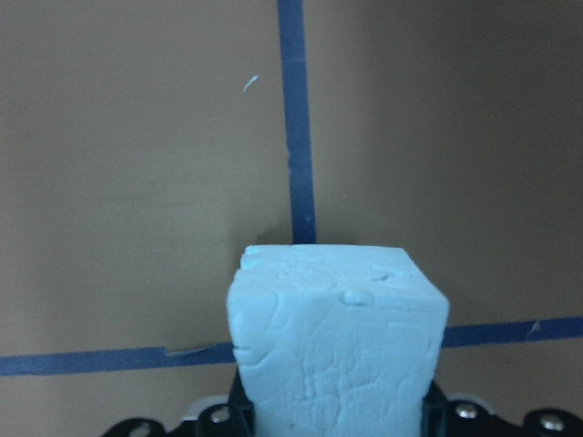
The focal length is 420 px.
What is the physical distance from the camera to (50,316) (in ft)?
0.62

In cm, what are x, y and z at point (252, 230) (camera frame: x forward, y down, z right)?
(18.6, 0.5, -1.8)

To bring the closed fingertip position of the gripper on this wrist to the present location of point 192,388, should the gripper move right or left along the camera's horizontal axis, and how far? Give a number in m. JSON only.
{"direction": "left", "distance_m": 0.060}

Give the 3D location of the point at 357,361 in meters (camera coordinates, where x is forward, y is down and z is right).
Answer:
(0.120, 0.040, 0.018)

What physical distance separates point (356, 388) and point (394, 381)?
11 millimetres

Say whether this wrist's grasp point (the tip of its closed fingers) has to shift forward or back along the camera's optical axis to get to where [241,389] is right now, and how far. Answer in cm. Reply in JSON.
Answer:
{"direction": "back", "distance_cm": 3.7}

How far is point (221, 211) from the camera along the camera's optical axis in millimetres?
185

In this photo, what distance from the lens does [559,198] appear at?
18.7cm

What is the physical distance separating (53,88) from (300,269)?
13.1cm

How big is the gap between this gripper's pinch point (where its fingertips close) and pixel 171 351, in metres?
0.08

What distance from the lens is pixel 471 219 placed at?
187 millimetres

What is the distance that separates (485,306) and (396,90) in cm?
10.5

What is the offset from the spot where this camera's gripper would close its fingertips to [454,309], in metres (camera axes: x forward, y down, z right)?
(0.033, -0.017, 0.061)

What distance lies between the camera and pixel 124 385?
7.72 inches

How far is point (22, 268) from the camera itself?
0.613ft

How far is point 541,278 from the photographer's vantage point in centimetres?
19.2

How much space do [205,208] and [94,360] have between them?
0.09 meters

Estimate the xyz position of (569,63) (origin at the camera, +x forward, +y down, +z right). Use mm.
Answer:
(178, -67, 117)

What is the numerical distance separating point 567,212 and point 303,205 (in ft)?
0.39

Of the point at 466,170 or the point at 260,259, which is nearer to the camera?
the point at 260,259

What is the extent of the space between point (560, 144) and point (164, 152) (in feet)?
0.56

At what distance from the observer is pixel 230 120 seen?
179 millimetres

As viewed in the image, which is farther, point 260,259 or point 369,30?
point 369,30

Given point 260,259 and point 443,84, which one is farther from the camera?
point 443,84

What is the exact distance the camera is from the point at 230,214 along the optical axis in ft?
0.61

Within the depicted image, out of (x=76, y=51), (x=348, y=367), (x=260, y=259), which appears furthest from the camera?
(x=76, y=51)

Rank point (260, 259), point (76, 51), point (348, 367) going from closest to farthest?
point (348, 367) < point (260, 259) < point (76, 51)
